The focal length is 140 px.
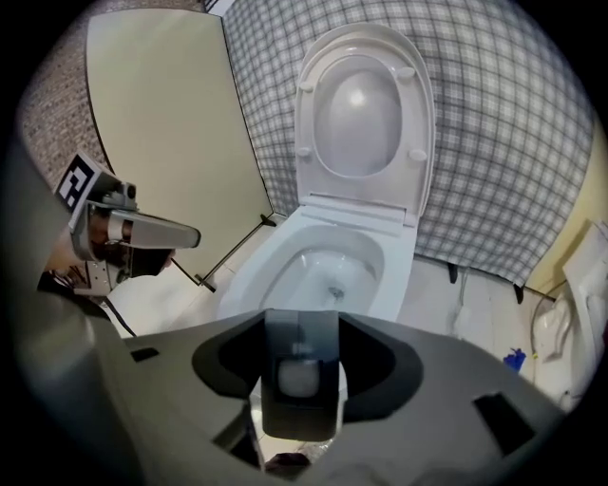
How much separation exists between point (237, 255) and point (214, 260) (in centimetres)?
17.8

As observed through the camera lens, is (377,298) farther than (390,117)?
No

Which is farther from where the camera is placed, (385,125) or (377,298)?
(385,125)

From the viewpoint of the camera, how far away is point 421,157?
0.769 ft

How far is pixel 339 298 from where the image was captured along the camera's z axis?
0.52 m

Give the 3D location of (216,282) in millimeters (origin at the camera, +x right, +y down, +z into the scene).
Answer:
(-588, 280, 843)

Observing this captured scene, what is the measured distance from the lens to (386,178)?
0.31 metres

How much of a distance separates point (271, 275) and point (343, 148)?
418mm

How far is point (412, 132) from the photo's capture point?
0.22 meters

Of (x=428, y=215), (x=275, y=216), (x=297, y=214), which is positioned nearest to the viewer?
(x=297, y=214)

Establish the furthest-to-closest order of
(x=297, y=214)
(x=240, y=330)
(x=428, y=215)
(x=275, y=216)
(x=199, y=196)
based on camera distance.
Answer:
1. (x=275, y=216)
2. (x=199, y=196)
3. (x=428, y=215)
4. (x=297, y=214)
5. (x=240, y=330)

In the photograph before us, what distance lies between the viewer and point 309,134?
35.1cm

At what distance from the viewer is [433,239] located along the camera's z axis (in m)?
0.58

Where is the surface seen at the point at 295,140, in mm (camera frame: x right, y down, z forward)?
(-27, -303, 381)

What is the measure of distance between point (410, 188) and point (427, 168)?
0.07m

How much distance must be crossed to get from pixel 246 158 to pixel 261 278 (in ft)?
3.30

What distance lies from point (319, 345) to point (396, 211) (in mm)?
384

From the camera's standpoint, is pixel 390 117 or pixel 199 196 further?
pixel 199 196

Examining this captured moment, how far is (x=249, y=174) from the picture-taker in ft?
3.34

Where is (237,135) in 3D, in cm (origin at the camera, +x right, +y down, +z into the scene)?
(-47.8, -75.1, 83.5)

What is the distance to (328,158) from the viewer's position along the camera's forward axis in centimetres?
40.9

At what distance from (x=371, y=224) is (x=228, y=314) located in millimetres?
394

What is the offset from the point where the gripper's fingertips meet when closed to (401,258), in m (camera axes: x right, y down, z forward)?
(0.215, -0.013, 0.168)

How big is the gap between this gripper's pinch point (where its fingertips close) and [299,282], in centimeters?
37.3

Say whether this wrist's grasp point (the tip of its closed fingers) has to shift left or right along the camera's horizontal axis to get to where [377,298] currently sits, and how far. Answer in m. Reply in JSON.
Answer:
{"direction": "right", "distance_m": 0.134}

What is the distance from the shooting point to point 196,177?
2.329 ft

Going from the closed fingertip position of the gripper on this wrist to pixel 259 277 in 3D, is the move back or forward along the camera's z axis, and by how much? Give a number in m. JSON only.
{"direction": "forward", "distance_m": 0.218}
